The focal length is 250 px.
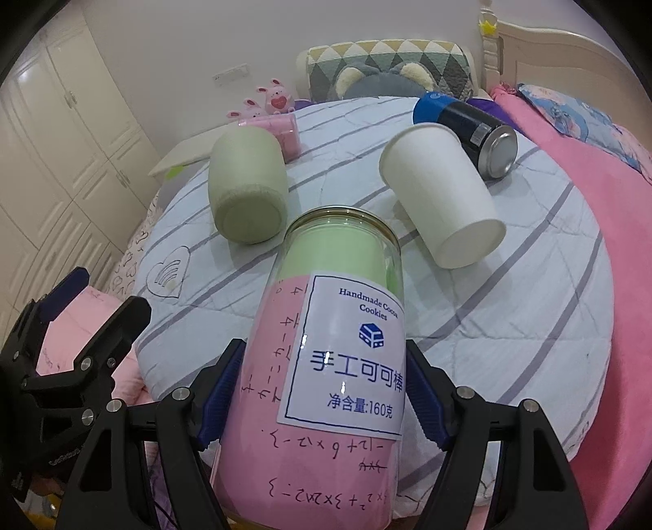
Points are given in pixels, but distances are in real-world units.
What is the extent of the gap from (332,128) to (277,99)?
0.620 m

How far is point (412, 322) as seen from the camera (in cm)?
14.3

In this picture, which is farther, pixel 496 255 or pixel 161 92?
pixel 161 92

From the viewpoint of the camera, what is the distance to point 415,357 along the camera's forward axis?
0.092 m

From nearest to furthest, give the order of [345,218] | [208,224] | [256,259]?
[345,218], [256,259], [208,224]

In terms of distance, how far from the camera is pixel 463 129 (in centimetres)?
17.4

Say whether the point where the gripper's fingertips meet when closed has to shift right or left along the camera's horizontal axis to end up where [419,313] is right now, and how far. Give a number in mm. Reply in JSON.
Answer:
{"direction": "right", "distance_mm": 59}

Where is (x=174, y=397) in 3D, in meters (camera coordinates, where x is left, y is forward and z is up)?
(0.049, 0.066, -0.039)

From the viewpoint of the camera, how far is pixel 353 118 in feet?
1.040

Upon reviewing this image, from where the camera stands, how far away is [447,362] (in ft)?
0.404

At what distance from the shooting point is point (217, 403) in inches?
2.86

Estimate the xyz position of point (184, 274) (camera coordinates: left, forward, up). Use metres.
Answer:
(0.128, 0.211, 0.005)

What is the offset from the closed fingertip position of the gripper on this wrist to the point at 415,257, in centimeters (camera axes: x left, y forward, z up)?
(-6.4, 3.7, 5.2)

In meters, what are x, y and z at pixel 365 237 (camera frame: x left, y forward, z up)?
(-0.020, 0.111, 0.019)

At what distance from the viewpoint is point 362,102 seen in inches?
14.03

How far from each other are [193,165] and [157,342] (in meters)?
1.149

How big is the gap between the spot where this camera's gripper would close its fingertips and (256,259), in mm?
103

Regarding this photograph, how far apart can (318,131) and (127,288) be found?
111.6 centimetres

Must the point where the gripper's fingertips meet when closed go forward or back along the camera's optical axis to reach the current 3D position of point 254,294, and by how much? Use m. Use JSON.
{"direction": "forward", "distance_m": 0.051}

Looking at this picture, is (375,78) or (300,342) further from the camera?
(375,78)

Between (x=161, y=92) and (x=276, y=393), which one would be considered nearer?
(x=276, y=393)

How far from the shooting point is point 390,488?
60mm

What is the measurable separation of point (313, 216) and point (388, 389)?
8.4 cm

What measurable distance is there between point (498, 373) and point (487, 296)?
0.050 m

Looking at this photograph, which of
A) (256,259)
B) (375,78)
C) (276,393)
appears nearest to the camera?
(276,393)

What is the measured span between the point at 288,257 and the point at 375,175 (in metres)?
0.164

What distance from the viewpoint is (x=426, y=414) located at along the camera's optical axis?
7.5 cm
